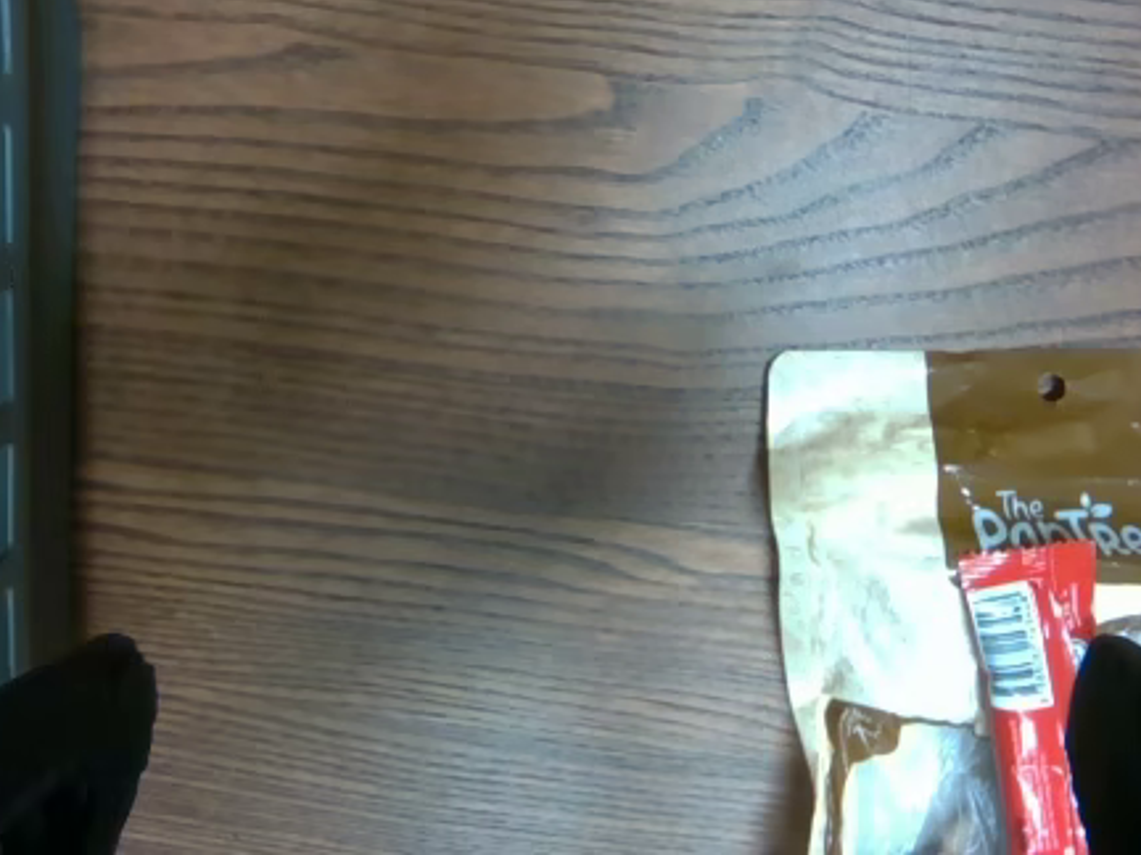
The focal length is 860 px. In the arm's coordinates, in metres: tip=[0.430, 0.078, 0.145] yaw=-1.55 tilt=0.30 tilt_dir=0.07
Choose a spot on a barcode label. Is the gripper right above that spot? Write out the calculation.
Barcode label: pixel (1002, 605)
Where the gripper would land: (598, 415)
Gap right in the picture ≈ 0.105 m
Gap up in the picture ≈ -0.042 m
Picture right, in the arm's axes = (cos(yaw), sin(yaw)) = (cos(-1.55), sin(-1.55)) = (0.021, -1.000)
Picture up, in the arm's axes = (-sin(yaw), cos(yaw)) = (1.000, 0.021)
Move = gap right * picture right + gap up * picture up = 0.105 * (0.021, -1.000) + (-0.042) * (1.000, 0.021) = (-0.040, -0.106) m
New position = tip + move = (0.430, 0.078) + (-0.040, -0.106) = (0.390, -0.028) m
Length of the move = sqrt((-0.040)^2 + (-0.106)^2) = 0.113 m
Lined up (within 0.02 m)? 0.113 >= 0.02, so no
